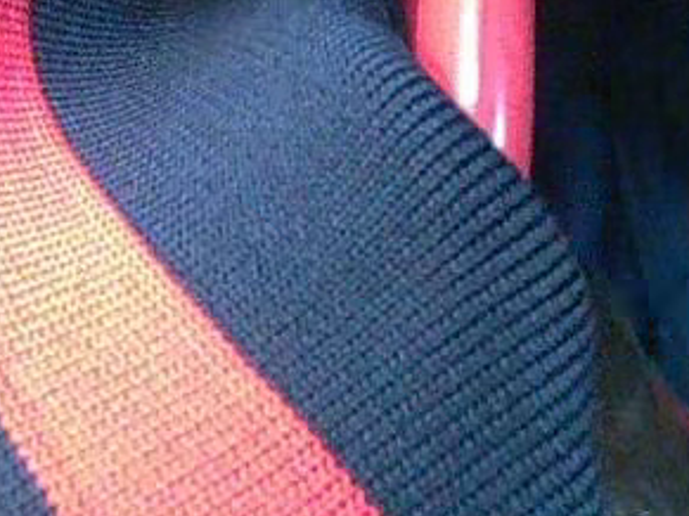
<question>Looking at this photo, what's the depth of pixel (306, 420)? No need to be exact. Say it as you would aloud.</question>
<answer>six centimetres</answer>
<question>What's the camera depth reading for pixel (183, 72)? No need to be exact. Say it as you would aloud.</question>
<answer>seven centimetres</answer>
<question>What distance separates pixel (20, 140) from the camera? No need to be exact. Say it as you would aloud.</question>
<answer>seven centimetres</answer>
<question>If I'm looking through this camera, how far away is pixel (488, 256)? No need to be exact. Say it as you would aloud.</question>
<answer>six centimetres</answer>
